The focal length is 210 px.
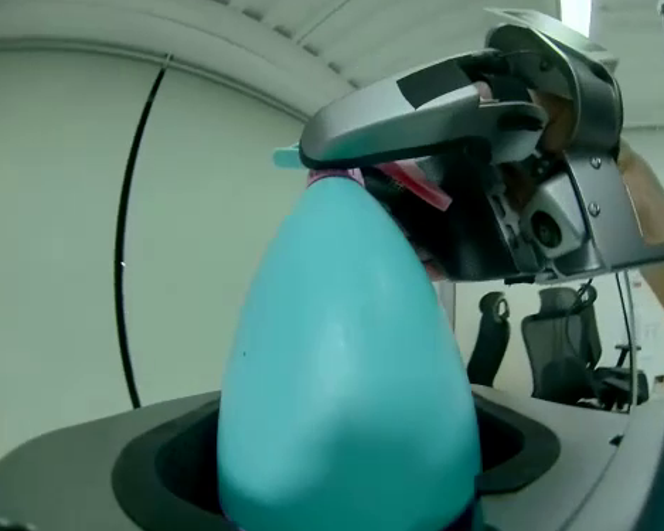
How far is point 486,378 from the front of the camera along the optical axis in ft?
3.21

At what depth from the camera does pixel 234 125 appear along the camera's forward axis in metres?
1.17

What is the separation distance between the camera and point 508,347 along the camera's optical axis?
1.50 meters

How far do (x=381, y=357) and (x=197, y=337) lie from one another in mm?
1137

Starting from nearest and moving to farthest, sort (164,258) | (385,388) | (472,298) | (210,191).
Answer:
(385,388)
(164,258)
(210,191)
(472,298)

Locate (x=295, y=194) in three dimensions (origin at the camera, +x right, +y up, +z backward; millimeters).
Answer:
(-258, 498, -1472)

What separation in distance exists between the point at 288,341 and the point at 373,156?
8.1 cm

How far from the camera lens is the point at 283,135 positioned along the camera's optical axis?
4.749ft

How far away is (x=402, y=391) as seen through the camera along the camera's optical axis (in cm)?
5.9

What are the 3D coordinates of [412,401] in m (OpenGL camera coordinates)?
(0.026, -0.044, -0.058)

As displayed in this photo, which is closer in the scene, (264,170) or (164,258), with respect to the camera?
(164,258)

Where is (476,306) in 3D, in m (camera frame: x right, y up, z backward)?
(1.409, -0.384, -1.817)

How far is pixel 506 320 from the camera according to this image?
3.141 ft

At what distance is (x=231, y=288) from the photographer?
1085 mm

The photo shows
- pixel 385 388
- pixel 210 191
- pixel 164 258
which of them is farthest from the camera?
pixel 210 191

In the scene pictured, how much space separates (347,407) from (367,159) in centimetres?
9.5

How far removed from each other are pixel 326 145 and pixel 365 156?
17mm

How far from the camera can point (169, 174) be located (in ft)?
2.96

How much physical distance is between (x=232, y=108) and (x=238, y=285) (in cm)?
112.8

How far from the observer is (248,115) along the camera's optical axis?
1.25 metres

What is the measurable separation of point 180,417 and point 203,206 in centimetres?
119.2

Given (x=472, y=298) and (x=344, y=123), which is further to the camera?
(x=472, y=298)
